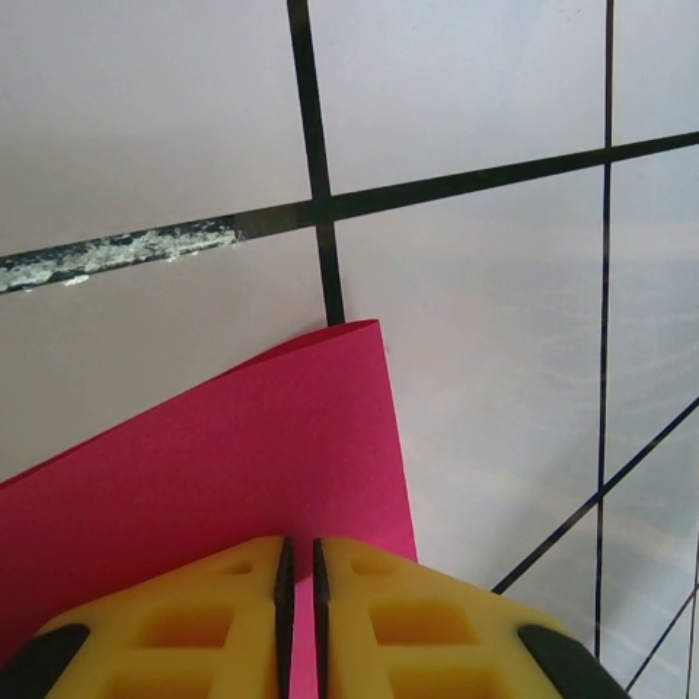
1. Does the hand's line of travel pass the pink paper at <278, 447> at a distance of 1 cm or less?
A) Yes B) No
B) No
